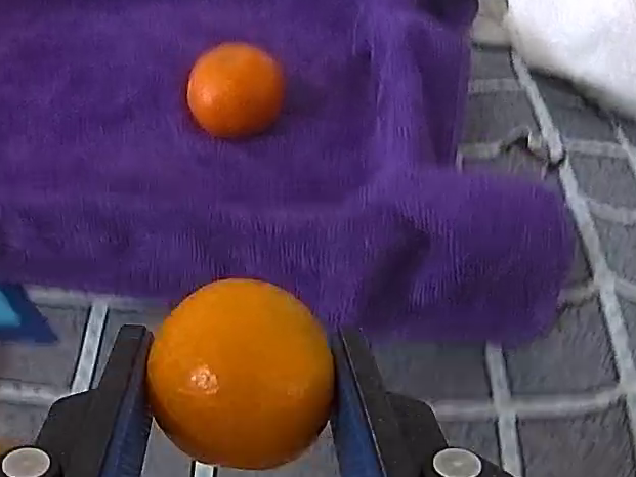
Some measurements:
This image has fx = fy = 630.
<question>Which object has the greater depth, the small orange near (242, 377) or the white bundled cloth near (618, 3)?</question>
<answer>white bundled cloth</answer>
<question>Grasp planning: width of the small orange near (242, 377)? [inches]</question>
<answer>1.2</answer>
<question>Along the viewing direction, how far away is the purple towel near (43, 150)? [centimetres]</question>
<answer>26.5</answer>
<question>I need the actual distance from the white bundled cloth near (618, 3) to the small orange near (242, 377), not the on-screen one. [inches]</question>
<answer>9.2</answer>
